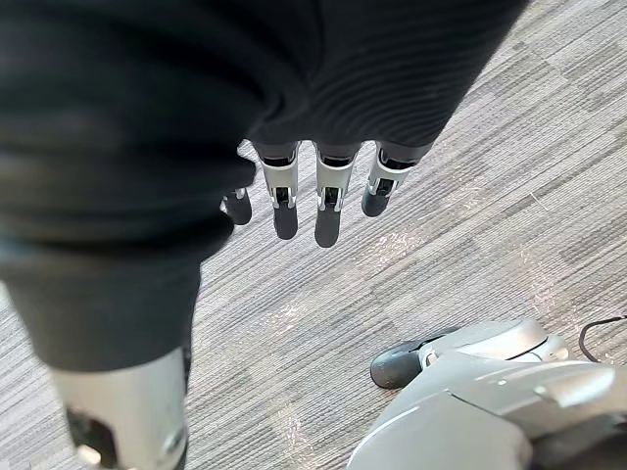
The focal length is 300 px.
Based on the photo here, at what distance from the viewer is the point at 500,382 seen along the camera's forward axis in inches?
6.60

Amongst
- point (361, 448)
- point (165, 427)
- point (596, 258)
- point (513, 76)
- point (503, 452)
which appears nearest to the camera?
point (165, 427)

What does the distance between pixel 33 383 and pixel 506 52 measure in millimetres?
1371

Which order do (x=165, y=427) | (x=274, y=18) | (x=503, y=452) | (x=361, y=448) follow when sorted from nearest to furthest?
(x=274, y=18), (x=165, y=427), (x=503, y=452), (x=361, y=448)

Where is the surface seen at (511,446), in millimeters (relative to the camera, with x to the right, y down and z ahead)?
(89, 86, 125)

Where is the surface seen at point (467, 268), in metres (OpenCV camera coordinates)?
(0.293, 0.041, 0.529)

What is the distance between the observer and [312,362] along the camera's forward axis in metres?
0.57

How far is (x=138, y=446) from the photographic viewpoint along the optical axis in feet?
0.21

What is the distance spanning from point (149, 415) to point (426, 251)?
553mm

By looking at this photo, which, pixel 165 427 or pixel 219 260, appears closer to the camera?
pixel 165 427

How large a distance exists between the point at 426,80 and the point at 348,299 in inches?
21.00

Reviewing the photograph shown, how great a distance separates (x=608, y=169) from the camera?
503mm

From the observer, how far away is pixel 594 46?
21.74 inches

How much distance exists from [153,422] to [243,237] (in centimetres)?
60.4

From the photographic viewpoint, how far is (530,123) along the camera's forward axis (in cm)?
55.7

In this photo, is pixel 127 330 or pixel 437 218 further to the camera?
pixel 437 218

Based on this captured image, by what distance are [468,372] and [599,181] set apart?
0.52 meters

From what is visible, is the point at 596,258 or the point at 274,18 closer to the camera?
the point at 274,18

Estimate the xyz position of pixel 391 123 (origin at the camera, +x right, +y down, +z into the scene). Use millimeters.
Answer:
(20, -28, 69)

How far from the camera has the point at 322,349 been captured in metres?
0.56

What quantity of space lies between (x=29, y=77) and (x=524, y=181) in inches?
26.41

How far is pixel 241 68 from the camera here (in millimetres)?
43

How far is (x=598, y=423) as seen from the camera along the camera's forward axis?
12.0 centimetres
